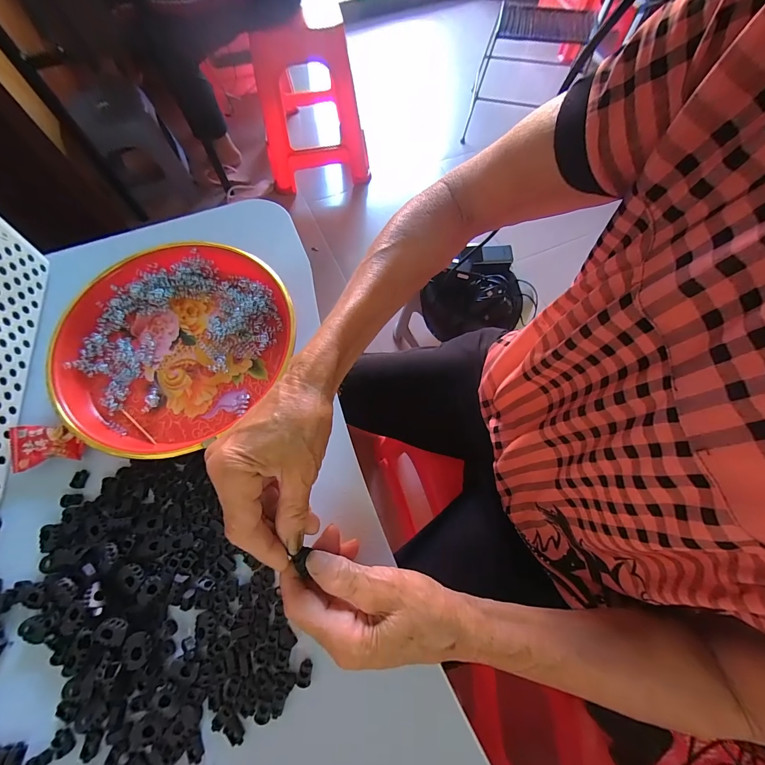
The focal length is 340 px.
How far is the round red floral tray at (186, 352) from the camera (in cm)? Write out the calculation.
Opposite edges: (48, 352), (293, 350)
Physical size ≈ 24.0 cm
Apparent size = √((293 - 48)² + (352 - 350)²) = 245 px
Distance = focal length · physical size / apparent size = 340 · 24.0 / 245 = 33.3 cm
